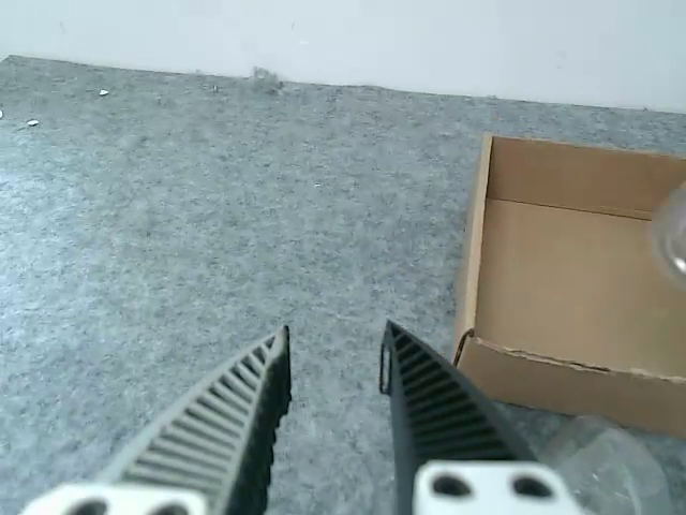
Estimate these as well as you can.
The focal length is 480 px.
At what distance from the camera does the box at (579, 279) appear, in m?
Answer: 0.287 metres.
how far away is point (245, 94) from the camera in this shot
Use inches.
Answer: 17.5 inches.
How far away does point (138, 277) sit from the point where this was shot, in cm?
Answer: 29.0 centimetres.
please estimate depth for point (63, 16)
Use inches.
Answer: 19.1 inches.
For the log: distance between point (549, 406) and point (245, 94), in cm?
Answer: 36.1 centimetres.
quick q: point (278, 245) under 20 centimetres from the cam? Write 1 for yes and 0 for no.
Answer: 0
